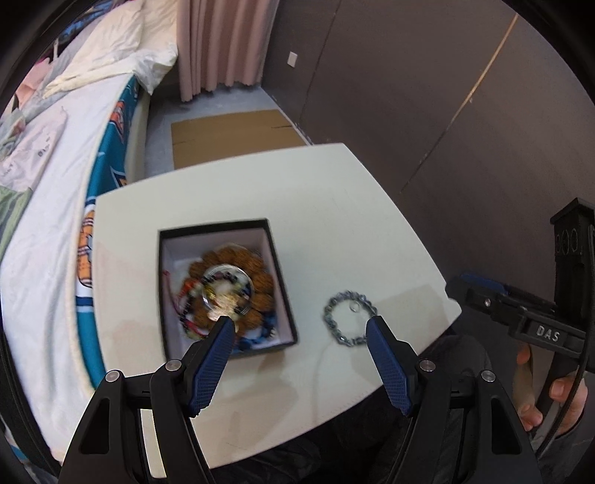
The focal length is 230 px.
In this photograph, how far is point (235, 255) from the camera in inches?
8.73

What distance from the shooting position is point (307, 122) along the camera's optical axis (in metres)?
1.077

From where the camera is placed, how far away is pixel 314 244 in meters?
0.280

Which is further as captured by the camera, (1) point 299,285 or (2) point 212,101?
(2) point 212,101

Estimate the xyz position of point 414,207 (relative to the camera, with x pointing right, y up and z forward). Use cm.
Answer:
(39.3, 17.4, 69.7)

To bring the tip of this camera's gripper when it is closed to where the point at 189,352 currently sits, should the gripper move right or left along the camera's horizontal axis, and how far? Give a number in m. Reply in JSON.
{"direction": "left", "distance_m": 0.045}

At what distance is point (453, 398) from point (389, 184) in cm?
82.6

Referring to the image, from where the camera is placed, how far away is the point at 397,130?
641 mm

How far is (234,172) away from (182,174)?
78mm

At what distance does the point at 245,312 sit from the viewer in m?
0.199

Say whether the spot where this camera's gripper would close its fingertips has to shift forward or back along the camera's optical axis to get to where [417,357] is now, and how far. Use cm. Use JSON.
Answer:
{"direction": "back", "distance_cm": 5.3}

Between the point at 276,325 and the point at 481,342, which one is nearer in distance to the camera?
the point at 276,325

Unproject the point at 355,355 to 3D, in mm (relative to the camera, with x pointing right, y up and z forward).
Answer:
(60, -103, 223)

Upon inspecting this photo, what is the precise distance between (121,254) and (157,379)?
22.4 centimetres

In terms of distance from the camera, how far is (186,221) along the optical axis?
25.4 cm

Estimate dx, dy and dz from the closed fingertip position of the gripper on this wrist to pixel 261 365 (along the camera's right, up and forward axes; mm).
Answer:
(-35, -67, 70)

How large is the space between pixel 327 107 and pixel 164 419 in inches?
45.65

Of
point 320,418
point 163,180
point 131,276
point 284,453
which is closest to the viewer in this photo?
point 320,418

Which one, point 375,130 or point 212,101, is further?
point 212,101

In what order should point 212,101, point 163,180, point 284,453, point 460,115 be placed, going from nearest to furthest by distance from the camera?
point 163,180 < point 284,453 < point 460,115 < point 212,101

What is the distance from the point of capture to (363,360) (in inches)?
8.75

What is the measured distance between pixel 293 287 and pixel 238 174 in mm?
182

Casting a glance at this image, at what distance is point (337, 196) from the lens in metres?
0.328

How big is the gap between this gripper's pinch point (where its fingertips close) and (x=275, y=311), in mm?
84

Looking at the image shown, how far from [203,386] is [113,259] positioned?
0.762 feet

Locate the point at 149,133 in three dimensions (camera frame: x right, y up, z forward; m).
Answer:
(-0.840, 0.704, 0.940)

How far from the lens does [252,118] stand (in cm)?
115.5
